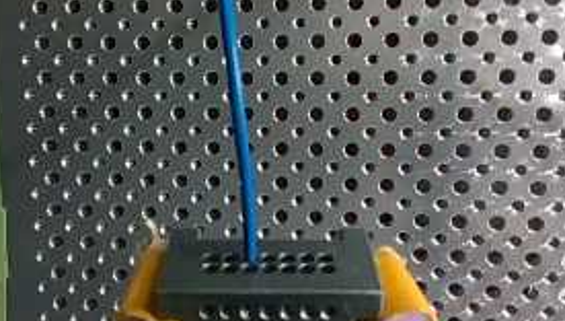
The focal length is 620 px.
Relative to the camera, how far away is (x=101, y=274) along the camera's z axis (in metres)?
0.38

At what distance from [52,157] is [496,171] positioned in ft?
0.84

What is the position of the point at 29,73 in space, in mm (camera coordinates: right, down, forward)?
(-150, -52, 364)

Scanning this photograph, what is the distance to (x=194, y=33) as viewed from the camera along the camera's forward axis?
350 mm

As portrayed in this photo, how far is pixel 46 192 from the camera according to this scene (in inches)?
14.73

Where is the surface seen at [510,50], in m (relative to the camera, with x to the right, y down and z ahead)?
(0.120, -0.058, 0.335)

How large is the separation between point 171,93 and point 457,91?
159 mm

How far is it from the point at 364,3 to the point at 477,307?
184 millimetres

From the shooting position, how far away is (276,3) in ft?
1.13

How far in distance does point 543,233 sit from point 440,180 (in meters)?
0.06

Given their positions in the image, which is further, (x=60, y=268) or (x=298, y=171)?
(x=60, y=268)

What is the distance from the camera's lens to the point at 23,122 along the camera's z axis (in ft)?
1.21

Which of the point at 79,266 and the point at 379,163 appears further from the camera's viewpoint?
the point at 79,266

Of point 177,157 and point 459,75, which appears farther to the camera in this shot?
point 177,157

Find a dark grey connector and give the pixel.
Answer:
(270, 278)

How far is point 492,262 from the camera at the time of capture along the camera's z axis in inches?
13.98

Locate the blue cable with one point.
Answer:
(235,89)

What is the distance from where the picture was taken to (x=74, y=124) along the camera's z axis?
1.199 ft

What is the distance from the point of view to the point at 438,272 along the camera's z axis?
1.185ft
